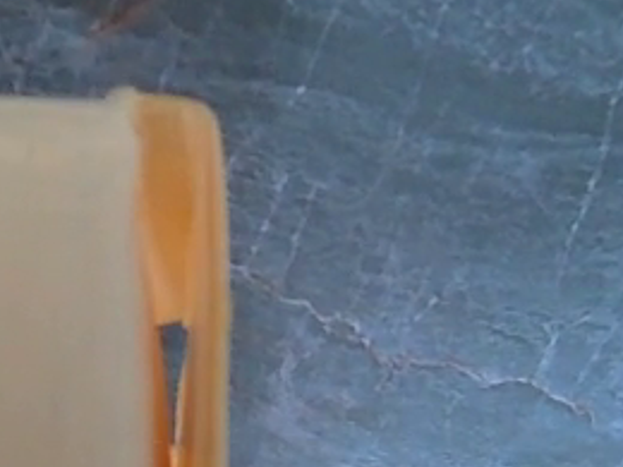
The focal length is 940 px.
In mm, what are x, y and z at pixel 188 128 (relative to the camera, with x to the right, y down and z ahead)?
(-12, -10, 93)

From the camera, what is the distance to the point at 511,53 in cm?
9.9

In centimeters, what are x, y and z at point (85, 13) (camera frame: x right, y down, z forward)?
(-2.1, -2.0, 8.8)

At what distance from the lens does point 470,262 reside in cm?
11.2

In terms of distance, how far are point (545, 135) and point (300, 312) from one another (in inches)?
1.28

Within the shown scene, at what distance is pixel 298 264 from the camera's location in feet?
0.353

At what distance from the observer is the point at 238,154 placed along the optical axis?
0.098 meters

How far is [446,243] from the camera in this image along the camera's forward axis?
0.110 metres

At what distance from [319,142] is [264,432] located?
41 mm

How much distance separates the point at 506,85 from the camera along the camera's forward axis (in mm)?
101

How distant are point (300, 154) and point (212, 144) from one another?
0.40 inches

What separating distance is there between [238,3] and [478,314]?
0.049 metres

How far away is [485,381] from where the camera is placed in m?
0.123

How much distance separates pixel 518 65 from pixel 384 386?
4.3cm

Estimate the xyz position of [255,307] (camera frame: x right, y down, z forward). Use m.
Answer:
(-0.007, 0.009, 0.109)

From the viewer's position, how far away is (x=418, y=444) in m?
0.127

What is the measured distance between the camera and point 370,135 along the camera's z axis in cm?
10.0
